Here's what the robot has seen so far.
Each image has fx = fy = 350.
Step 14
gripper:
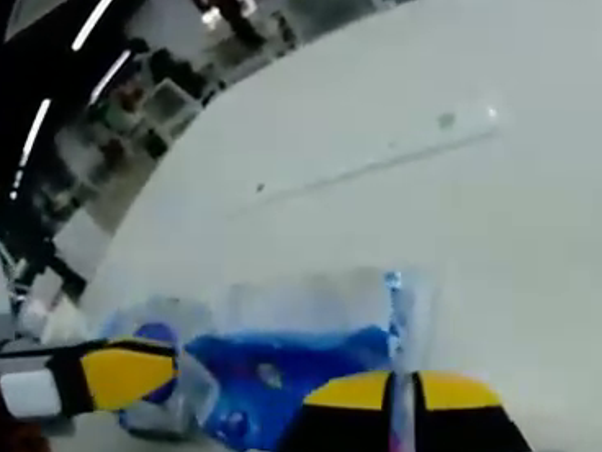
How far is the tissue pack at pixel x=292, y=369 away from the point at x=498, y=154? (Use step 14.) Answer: approx. 7.3 inches
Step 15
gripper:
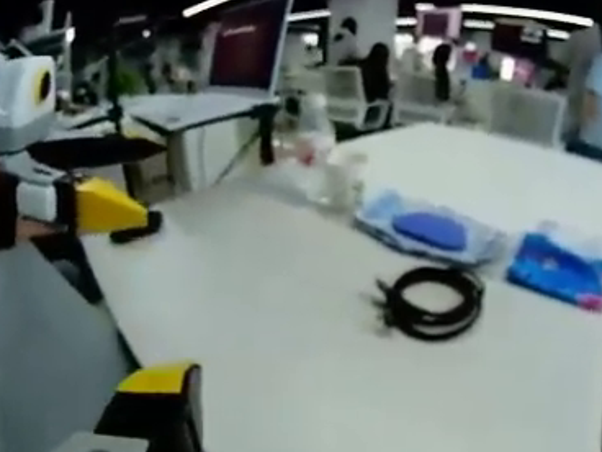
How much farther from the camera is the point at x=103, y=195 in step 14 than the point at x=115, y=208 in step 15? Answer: 177.9 inches
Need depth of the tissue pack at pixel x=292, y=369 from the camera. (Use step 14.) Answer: approx. 6.7 inches
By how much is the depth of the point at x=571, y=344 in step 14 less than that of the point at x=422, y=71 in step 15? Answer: 100.2 inches
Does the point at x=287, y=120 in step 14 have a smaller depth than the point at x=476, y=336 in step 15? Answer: no
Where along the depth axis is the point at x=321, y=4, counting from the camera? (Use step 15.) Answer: approx. 197.9 inches
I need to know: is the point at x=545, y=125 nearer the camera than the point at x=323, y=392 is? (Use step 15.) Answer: no
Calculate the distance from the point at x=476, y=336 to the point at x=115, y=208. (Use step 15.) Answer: approx. 12.4 inches
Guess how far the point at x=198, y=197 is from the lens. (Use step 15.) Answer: approx. 25.7 inches
